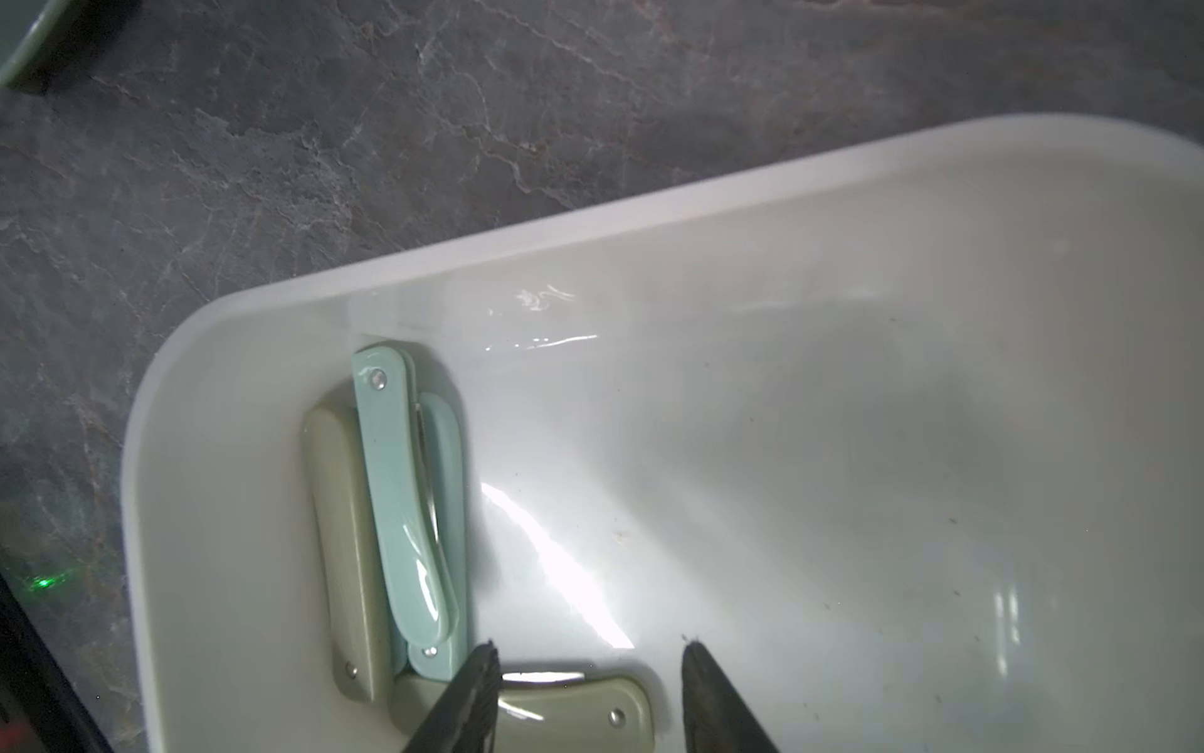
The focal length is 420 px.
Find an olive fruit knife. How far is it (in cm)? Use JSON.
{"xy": [342, 553], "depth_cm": 14.8}
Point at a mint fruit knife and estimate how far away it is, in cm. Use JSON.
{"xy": [404, 494], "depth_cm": 14.2}
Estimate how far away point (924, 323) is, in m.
0.123
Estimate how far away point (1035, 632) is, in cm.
11.8
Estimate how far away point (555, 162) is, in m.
0.149
